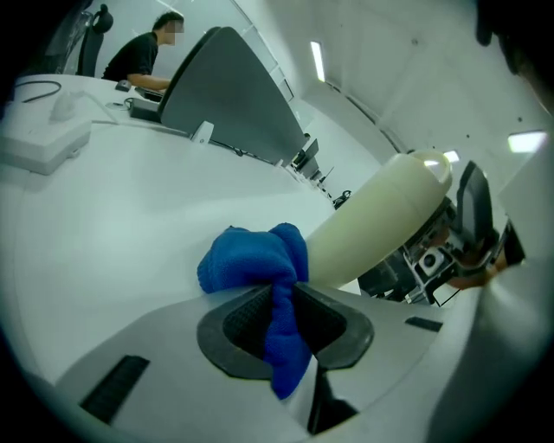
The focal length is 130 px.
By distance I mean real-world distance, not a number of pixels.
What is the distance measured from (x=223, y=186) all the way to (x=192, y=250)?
147mm

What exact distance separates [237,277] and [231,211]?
0.405 feet

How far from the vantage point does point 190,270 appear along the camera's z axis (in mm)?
96

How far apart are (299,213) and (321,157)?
3768 mm

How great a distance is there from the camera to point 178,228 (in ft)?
0.37

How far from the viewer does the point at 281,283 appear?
0.310ft

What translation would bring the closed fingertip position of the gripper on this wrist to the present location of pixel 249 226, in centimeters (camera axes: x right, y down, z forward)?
(-5.3, -4.2, 8.8)

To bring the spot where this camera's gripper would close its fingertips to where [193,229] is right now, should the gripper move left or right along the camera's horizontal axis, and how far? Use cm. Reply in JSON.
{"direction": "left", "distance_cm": 10.0}

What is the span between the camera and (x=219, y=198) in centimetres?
19.3

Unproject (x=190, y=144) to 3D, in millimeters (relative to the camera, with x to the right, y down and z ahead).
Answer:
(-209, -176, 247)

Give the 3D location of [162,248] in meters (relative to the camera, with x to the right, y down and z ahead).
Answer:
(-0.101, 0.026, 0.089)

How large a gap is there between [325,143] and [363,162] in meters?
1.24

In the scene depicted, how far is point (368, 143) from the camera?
10.019 feet

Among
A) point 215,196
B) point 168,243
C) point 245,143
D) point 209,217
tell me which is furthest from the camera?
point 245,143

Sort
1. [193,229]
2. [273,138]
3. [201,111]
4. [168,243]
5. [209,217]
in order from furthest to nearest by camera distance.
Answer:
[273,138]
[201,111]
[209,217]
[193,229]
[168,243]

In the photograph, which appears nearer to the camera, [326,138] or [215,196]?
[215,196]

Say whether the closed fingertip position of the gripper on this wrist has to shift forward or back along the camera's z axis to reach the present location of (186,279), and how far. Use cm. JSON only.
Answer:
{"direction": "back", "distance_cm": 2.1}

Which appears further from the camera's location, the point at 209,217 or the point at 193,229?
the point at 209,217

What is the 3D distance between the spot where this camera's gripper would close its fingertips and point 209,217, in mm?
119

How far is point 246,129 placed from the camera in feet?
1.22

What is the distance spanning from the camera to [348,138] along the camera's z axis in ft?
10.44

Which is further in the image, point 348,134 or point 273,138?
point 348,134

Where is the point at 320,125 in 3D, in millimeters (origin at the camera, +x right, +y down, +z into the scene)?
(1237, -2791, 3298)

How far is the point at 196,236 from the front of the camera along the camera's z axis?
0.404 feet

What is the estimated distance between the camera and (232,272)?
88mm

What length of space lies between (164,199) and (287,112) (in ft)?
1.73

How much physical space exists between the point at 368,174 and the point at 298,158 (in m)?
2.88
